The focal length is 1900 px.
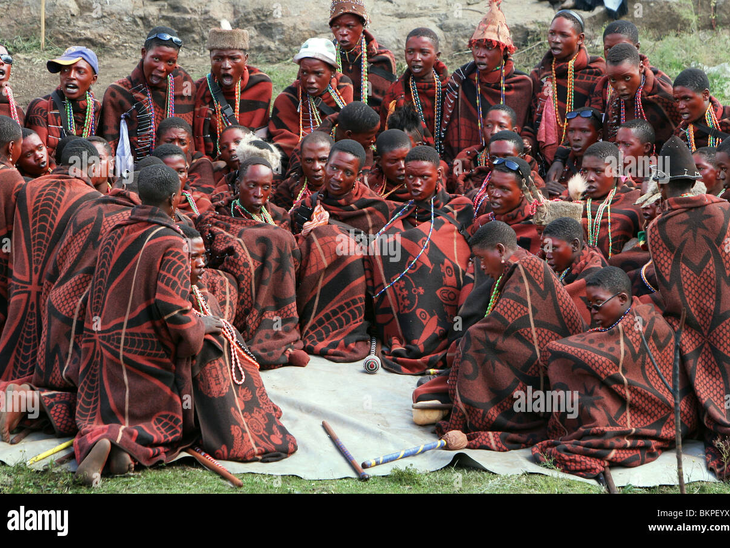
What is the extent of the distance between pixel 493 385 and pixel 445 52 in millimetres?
14528

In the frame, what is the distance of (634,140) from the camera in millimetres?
14949

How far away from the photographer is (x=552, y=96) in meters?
17.0

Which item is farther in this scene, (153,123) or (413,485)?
(153,123)

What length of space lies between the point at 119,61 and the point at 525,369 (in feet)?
48.9

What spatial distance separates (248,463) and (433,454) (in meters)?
1.08

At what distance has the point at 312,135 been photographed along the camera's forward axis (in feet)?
50.3

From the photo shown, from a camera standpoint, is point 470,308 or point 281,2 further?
point 281,2

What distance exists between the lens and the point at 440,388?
12.0 meters

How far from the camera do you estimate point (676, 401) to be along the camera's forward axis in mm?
6764

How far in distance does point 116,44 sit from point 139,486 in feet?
54.3

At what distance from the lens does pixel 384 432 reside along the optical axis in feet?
37.2

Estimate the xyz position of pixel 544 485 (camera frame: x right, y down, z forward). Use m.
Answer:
(0.93, 1.10, 9.87)

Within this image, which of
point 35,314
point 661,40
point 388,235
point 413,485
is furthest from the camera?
point 661,40

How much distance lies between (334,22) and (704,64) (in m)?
6.17

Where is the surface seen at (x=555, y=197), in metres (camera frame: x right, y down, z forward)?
(1.54, -0.62, 15.36)

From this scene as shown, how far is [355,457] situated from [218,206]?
440cm

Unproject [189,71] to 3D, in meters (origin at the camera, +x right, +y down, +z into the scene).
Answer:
(-2.25, -2.60, 24.41)

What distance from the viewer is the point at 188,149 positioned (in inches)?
645

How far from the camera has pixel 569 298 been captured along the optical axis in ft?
37.4

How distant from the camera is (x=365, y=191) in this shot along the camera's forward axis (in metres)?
15.2

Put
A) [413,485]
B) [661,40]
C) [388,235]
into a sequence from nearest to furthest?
[413,485], [388,235], [661,40]
